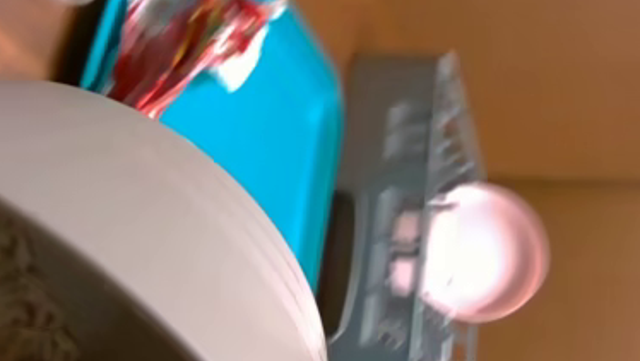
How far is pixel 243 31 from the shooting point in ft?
1.00

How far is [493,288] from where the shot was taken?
0.76 metres

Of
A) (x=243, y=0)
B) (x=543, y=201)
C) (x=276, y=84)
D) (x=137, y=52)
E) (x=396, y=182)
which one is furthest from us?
(x=543, y=201)

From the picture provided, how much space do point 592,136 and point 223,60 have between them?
848 millimetres

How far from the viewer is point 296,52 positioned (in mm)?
469

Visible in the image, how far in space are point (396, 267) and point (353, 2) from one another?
0.924 feet

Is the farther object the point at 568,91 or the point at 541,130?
the point at 541,130

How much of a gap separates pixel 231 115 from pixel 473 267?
50.6 cm

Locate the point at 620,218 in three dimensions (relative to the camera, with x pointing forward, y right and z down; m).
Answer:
(1.110, 0.606, 0.076)

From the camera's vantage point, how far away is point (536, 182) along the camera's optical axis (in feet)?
3.94

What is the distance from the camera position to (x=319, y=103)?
516 mm

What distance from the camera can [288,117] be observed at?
0.46m

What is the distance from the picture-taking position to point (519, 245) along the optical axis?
30.53 inches

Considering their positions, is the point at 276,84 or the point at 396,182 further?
the point at 396,182

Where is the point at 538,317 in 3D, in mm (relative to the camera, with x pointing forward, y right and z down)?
(1109, 441, 277)

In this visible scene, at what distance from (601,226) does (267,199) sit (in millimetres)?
924

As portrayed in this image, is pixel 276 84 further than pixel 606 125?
No

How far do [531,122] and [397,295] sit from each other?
572 millimetres

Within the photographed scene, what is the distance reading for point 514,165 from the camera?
1.14 metres

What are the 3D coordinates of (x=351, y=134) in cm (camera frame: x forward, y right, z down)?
(59.4, 3.4, -4.9)

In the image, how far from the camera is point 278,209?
1.466 ft

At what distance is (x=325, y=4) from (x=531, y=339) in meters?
0.86

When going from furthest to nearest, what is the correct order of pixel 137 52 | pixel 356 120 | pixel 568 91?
1. pixel 568 91
2. pixel 356 120
3. pixel 137 52
